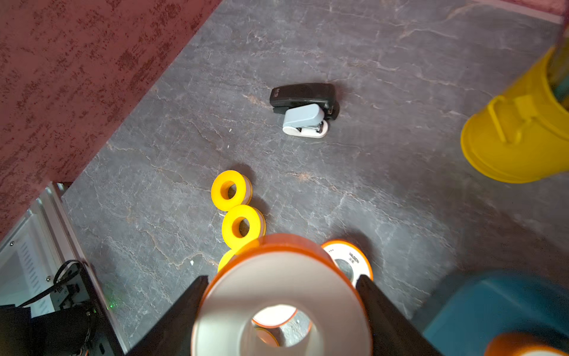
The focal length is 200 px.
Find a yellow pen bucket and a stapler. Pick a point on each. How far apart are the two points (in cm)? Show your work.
Yellow pen bucket: at (514, 137), depth: about 17.8 cm
Stapler: at (305, 122), depth: about 27.5 cm
Gap in the image plane: about 17.8 cm
Depth gap = 27.5 - 17.8 = 9.7 cm
Straight-line distance = sqrt(gap in the image plane^2 + depth gap^2) = sqrt(17.8^2 + 9.7^2) = 20.3 cm
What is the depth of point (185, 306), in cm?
7.4
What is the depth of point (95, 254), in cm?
36.4
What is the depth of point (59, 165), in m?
0.444
